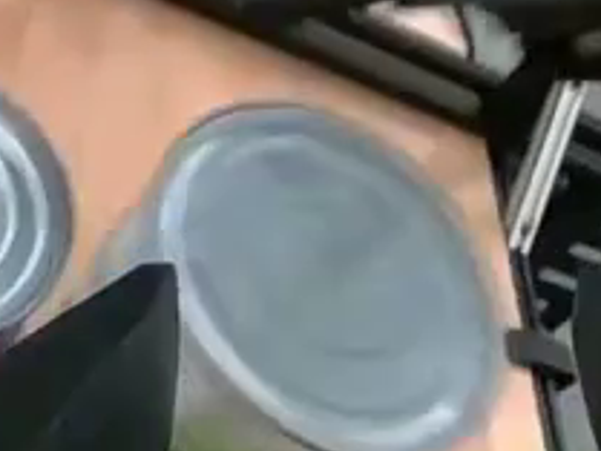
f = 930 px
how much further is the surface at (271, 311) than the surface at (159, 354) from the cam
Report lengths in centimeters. 9.0 cm.
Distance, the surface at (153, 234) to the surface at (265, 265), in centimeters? 2.4 cm.
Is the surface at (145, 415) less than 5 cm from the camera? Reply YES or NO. NO.
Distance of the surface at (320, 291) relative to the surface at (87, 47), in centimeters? 45.9 cm.
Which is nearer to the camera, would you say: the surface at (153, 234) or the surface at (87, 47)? The surface at (153, 234).
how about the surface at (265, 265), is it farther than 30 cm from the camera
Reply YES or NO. NO.
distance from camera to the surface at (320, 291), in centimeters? 19.4 cm.
